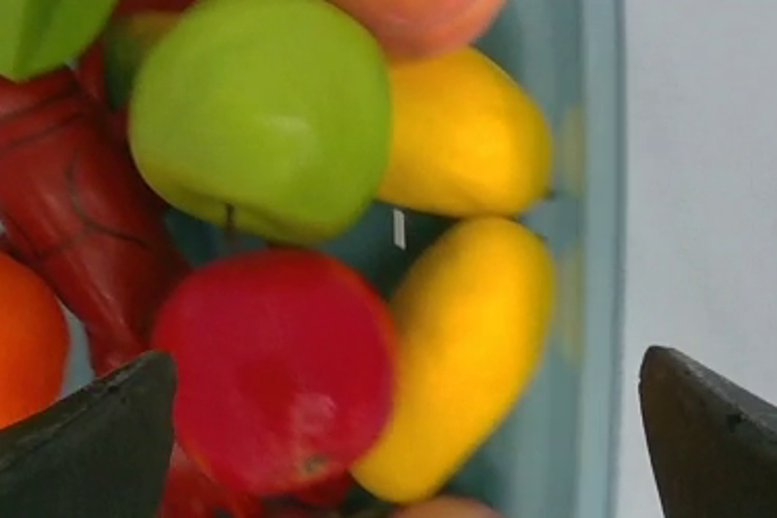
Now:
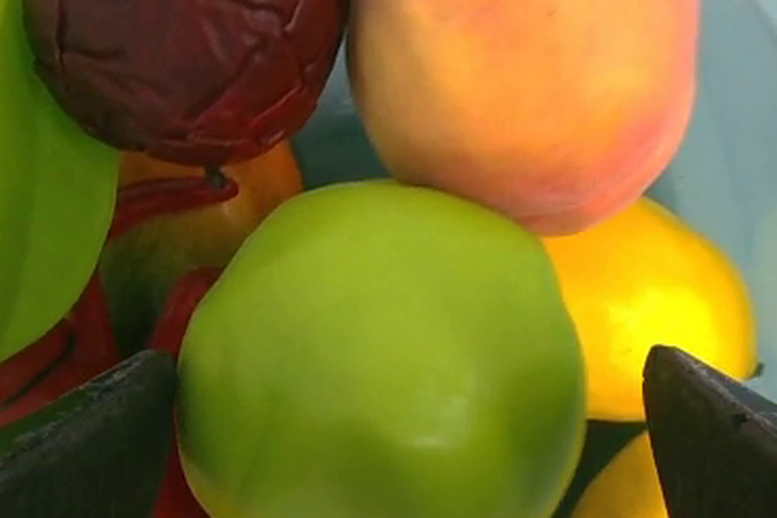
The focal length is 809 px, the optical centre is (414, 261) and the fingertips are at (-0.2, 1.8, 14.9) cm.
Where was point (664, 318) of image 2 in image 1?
[482, 137]
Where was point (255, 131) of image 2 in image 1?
out of view
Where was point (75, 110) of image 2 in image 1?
out of view
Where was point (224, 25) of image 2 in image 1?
out of view
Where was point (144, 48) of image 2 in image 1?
out of view
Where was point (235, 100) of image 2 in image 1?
out of view
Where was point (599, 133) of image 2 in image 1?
out of view
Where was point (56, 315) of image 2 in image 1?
[69, 54]
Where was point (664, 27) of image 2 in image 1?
out of view
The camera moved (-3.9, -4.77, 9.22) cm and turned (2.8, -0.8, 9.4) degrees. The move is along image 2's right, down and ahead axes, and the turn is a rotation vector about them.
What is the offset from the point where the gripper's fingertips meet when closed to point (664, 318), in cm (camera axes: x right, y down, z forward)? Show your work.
Same point in image 1: (482, 137)
Lens distortion: small
Corrected for the turn = (482, 137) rotated by (-2.8, 0.8, -9.4) degrees = (475, 167)
Shift in x = 475 - 664 = -189 px
Pixels from centre = 475 - 414 = 61 px
Depth = (focal length * move right - pixels from centre * move ahead) / shift = (809 * (-3.9) - 61 * 9.22) / (-189) = (-3155.1 - 562.42) / (-189) = -3717.52 / (-189) = 19.7 cm
Right of the camera = (x - centre x) * depth / focal length = (664 - 414) * 19.7 / 809 = 6.1 cm
Down from the camera = (y - centre y) * depth / focal length = (318 - 261) * 19.7 / 809 = 1.4 cm
From the fingertips = (right, down, depth) - fingertips = (6.1, 1.4, 19.7) - (-0.2, 1.8, 14.9) = (6.3, -0.4, 4.8) cm
Between the fingers? no
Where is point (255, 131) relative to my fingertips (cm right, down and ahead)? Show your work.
Same point in image 1: out of view, so can't triangulate
Estimated depth ≈ 15.6 cm
Right of the camera = (x - centre x) * depth / focal length = (255 - 414) * 15.6 / 809 = -3.1 cm
Down from the camera = (y - centre y) * depth / focal length = (131 - 261) * 15.6 / 809 = -2.5 cm
From the fingertips = (right, down, depth) - fingertips = (-3.1, -2.5, 15.6) - (-0.2, 1.8, 14.9) = (-2.9, -4.3, 0.7) cm
Between the fingers? no
